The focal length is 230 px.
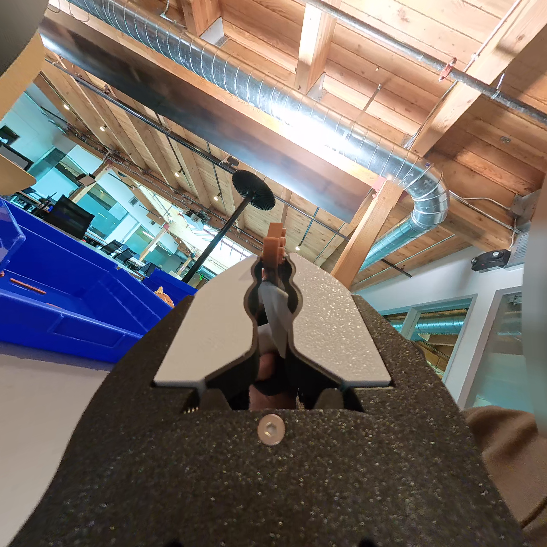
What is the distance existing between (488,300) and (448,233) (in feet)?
4.398

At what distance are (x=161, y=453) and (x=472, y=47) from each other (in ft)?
8.881

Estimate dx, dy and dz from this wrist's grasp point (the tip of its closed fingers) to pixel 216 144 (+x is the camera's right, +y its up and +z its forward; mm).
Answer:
(-624, 1408, 2379)

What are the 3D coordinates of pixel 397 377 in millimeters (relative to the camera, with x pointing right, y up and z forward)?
(35, -29, 64)

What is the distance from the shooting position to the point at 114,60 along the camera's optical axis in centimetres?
285.0

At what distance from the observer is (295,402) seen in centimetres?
18.0

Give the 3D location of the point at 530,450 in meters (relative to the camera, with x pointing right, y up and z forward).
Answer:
(0.274, -0.189, 0.244)

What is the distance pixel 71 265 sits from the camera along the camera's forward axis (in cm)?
46.9

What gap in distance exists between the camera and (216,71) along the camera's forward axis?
2015 millimetres

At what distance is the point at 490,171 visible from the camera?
219.7cm

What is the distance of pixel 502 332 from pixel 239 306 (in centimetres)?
268.4

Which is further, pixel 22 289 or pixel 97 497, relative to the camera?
pixel 22 289

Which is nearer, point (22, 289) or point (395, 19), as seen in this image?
point (22, 289)

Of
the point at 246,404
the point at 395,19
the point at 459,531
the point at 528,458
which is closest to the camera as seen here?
the point at 459,531

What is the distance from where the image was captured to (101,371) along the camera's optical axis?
295mm

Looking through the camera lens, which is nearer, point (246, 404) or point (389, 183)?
point (246, 404)

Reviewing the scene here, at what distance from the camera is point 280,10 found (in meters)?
2.071

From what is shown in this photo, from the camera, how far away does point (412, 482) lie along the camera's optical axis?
0.042 metres

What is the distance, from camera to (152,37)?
2.088m

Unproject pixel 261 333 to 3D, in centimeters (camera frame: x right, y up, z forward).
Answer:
(-0.8, -4.1, 15.6)

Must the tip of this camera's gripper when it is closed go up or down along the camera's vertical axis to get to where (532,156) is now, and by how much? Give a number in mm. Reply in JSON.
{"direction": "up", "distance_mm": 983}

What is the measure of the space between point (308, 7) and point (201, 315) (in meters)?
2.497

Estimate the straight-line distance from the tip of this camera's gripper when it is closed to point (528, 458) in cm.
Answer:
34.7

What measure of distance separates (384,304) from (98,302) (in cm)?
418.6

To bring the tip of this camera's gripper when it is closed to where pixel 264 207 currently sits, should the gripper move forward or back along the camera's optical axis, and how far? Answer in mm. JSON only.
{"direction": "forward", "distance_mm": 1813}

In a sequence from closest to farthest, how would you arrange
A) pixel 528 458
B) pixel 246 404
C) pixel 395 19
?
pixel 246 404, pixel 528 458, pixel 395 19

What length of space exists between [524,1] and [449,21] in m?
0.417
